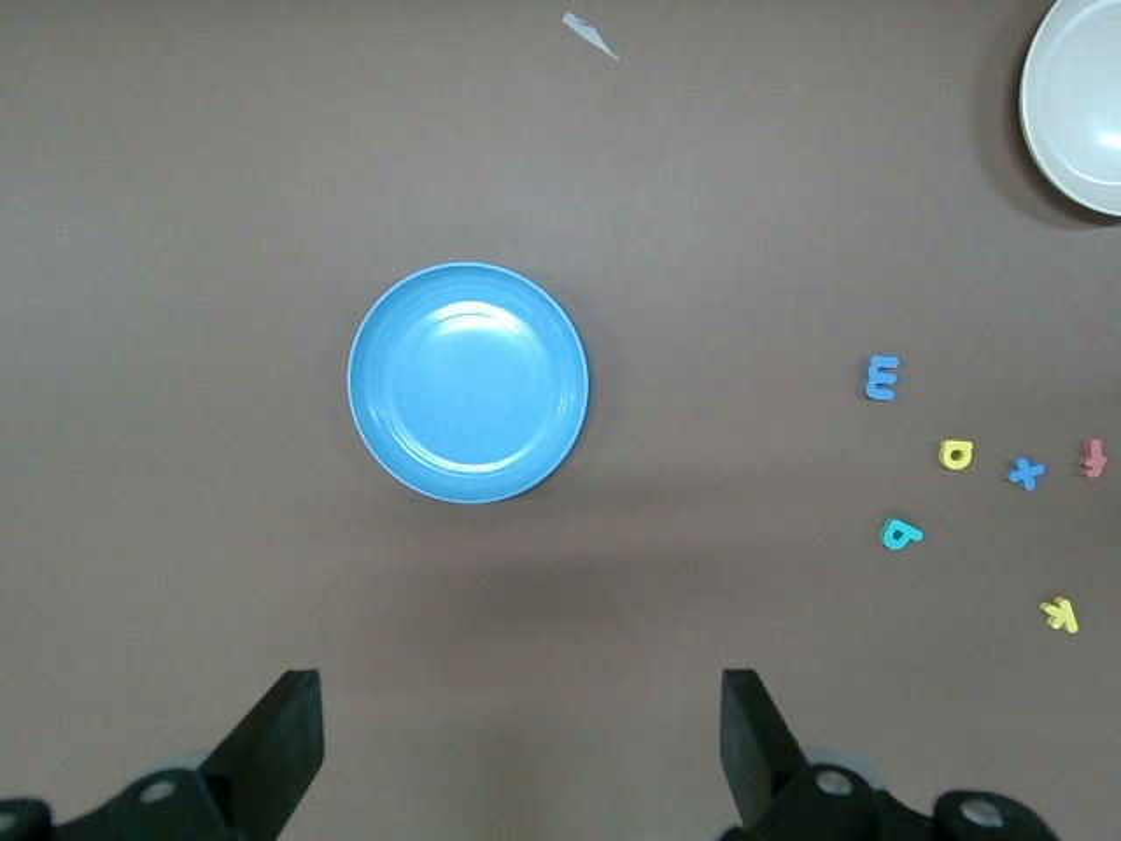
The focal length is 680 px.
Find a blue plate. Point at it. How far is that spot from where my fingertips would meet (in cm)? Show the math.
Where the fingertips would meet: pixel (523, 684), depth ≈ 16.4 cm
Blue plate: pixel (468, 367), depth ≈ 57.2 cm
Ahead = object depth - fingertip depth = 57.2 - 16.4 = 40.8 cm
Right of the fingertips ≈ -7.2 cm
Down from the fingertips ≈ -11.4 cm
Straight-line distance = sqrt(ahead^2 + right^2 + down^2) = sqrt(40.8^2 + (-7.2)^2 + (-11.4)^2) = 43.0 cm
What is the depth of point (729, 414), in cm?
58.0
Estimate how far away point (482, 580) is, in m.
0.602
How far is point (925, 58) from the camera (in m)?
0.540
